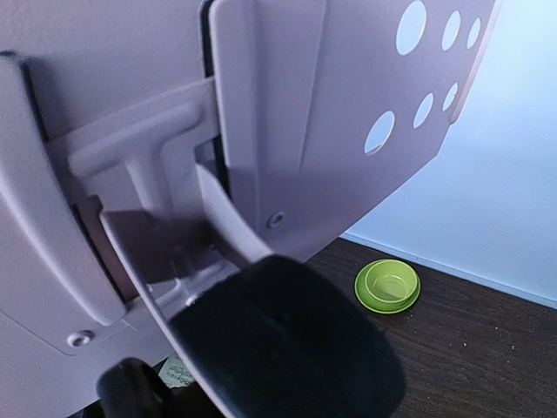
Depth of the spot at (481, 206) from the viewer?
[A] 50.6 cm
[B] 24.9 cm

[A]

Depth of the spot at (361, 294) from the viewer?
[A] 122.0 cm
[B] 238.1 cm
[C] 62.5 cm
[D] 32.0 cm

[C]

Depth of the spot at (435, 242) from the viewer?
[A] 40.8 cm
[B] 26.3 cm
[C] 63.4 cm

[C]

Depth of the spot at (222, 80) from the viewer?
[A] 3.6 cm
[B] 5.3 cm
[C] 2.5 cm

[B]

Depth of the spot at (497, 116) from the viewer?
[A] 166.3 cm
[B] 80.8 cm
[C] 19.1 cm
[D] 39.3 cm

[D]

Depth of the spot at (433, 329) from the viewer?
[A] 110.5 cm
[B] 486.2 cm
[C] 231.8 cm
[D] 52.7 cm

[D]

